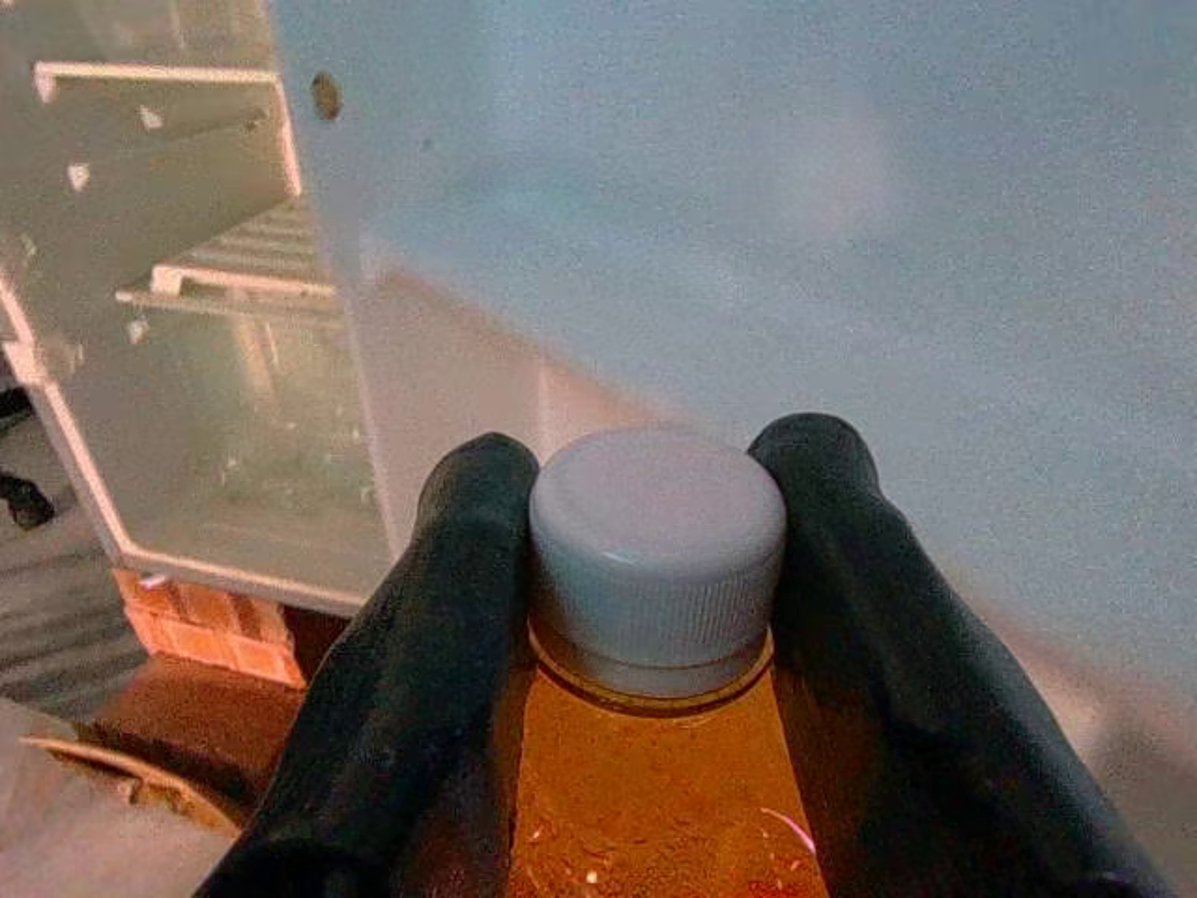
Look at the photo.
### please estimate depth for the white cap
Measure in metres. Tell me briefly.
Estimated at 0.077 m.

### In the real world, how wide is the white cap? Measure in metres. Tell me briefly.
Looks like 0.025 m.

